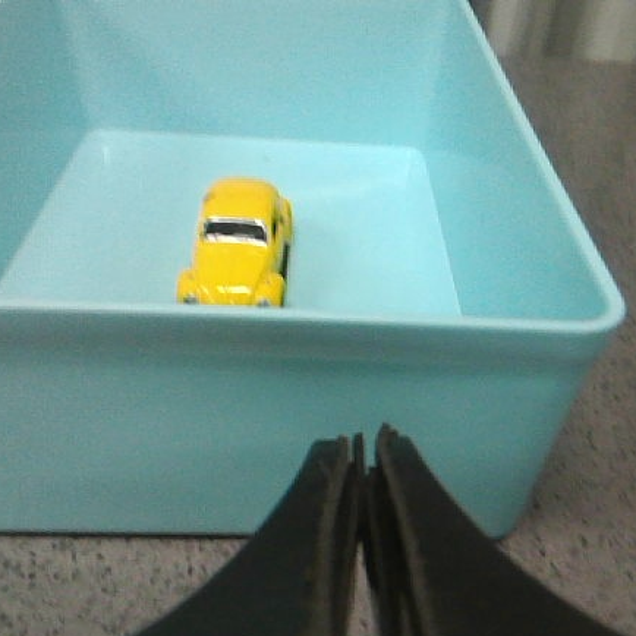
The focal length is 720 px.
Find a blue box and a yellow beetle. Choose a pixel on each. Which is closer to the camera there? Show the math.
Blue box: pixel (63, 399), depth ≈ 19.5 cm
Yellow beetle: pixel (246, 219), depth ≈ 33.0 cm
Compare the depths: 19.5 < 33.0
Closer to the camera: blue box
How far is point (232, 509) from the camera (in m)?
0.23
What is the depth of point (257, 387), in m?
0.19
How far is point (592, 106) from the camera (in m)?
0.58
